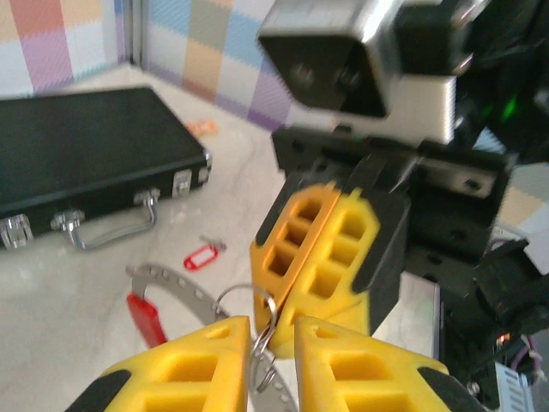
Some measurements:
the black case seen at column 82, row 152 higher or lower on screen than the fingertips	Higher.
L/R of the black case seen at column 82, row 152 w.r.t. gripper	Left.
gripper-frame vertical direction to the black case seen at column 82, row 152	Down.
